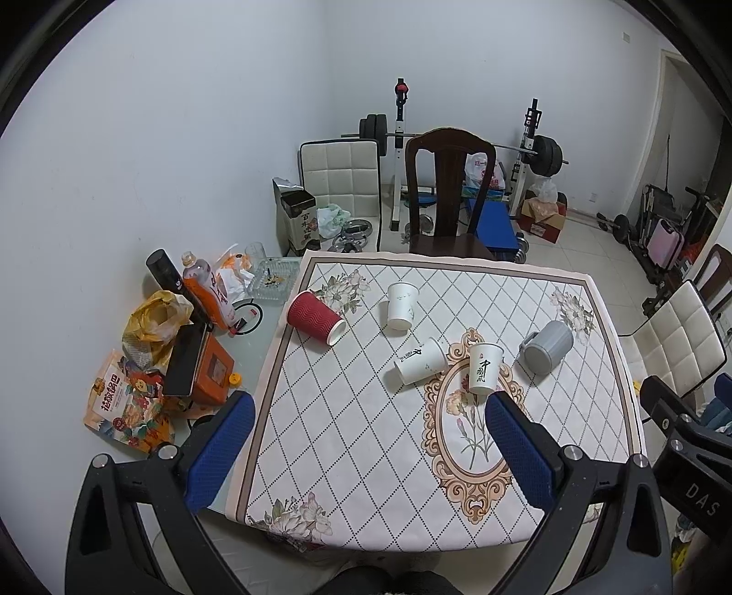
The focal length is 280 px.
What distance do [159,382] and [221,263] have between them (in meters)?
0.354

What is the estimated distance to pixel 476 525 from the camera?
352mm

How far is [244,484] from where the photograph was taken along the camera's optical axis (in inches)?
16.29

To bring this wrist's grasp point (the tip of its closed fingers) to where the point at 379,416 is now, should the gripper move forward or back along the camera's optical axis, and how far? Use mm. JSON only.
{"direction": "forward", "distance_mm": 369}

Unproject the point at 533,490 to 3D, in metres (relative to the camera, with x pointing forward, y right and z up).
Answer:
(0.068, 0.056, -0.061)

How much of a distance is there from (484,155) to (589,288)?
159.9 centimetres

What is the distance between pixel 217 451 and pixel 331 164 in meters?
1.431

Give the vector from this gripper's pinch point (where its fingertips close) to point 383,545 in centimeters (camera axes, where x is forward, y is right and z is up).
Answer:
(21.5, 2.5, -35.6)

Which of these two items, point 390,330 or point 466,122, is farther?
point 466,122

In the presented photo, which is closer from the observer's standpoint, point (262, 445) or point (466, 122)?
point (262, 445)

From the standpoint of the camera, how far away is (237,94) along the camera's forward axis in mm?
640

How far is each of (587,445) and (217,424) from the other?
25.73 inches

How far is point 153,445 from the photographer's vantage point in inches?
15.64

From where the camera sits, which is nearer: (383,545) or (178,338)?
(383,545)

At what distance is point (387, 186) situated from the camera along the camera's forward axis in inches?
91.34

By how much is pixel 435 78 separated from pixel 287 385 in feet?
7.027

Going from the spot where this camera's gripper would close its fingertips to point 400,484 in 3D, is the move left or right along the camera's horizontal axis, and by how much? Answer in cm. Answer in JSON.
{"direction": "right", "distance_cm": 5.5}

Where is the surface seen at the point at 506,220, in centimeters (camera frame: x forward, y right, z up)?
(170.3, 95.0, 61.8)

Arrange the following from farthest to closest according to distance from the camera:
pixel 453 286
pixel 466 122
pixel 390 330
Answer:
1. pixel 466 122
2. pixel 453 286
3. pixel 390 330

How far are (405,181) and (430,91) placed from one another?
0.850 m

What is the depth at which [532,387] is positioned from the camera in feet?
1.665

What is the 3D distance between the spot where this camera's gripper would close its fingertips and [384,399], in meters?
0.414

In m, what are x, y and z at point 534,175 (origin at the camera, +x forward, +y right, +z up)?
(1.761, 1.316, 1.068)

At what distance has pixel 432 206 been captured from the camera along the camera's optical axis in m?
2.216

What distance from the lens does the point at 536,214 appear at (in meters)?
1.819

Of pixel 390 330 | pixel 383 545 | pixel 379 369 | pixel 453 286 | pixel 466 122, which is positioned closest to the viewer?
pixel 383 545

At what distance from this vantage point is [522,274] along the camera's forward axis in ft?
2.334
